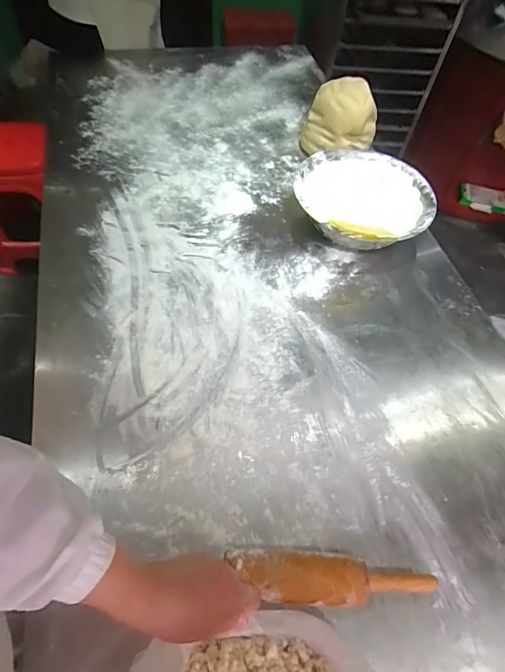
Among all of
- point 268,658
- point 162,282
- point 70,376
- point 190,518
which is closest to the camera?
point 268,658

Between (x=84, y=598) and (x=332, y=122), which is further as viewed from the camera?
(x=332, y=122)

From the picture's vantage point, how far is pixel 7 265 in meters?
1.67

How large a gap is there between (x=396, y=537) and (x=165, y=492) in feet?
1.03

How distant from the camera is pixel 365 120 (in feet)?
2.93

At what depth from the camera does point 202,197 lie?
88.4cm

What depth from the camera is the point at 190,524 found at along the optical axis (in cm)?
52.2

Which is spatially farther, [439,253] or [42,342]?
[439,253]

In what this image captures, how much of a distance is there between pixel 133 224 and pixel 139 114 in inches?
16.19

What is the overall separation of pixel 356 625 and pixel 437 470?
236 millimetres

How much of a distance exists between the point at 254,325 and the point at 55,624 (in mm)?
486

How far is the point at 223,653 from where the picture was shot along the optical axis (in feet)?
1.35

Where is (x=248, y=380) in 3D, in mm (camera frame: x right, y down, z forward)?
(-7, 71, 639)

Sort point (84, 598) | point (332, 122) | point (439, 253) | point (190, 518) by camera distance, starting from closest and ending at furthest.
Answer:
point (84, 598), point (190, 518), point (439, 253), point (332, 122)

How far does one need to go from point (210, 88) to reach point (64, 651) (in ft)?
4.14

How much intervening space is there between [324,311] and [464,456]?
32.1 centimetres

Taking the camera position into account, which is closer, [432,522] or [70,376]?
[432,522]

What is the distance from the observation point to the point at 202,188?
2.947ft

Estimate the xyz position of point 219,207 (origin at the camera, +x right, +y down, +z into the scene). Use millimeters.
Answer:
(-71, -279, 869)

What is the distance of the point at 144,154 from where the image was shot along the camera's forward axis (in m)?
0.94

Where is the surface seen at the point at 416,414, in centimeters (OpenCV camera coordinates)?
(26.2, 12.5, 64.1)

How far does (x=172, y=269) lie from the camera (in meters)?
0.76

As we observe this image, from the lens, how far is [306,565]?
1.514ft
